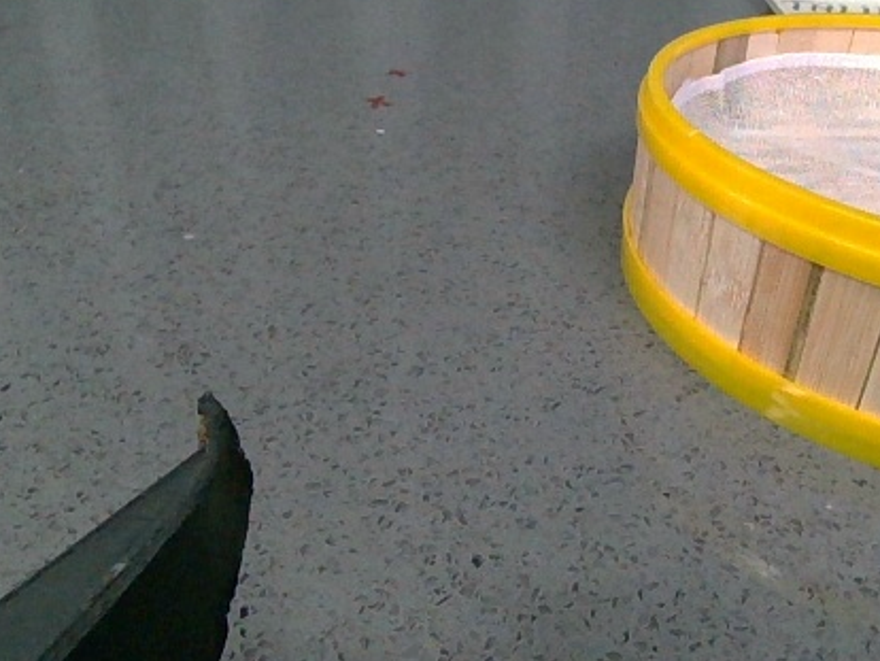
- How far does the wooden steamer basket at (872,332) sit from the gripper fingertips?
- about 0.132 m
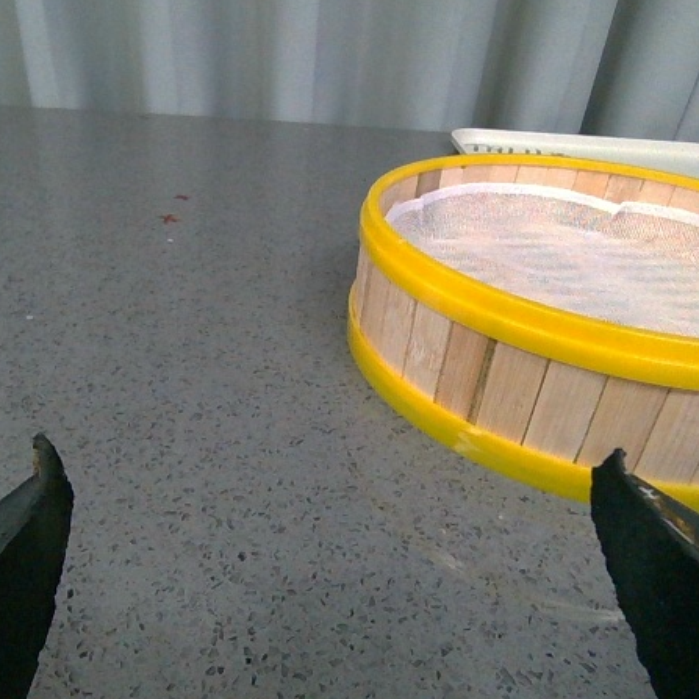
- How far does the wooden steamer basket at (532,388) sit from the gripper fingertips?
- about 0.132 m
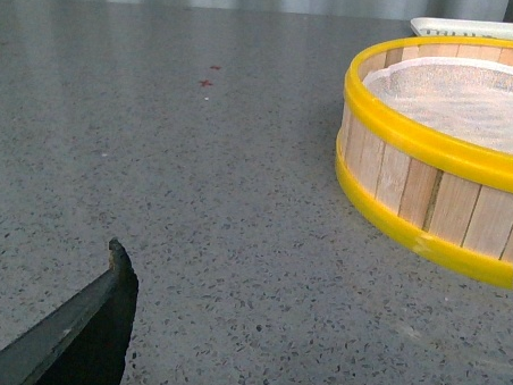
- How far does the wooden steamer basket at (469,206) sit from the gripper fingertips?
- about 0.132 m
